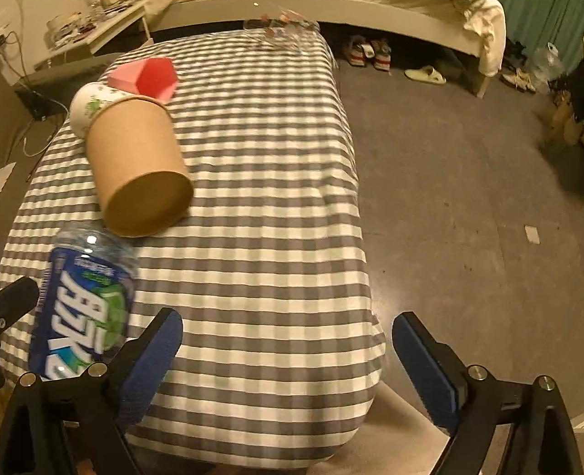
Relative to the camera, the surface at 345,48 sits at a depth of 122.8 cm.
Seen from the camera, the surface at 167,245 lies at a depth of 21.0 cm.
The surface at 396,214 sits 83.3 cm from the camera.
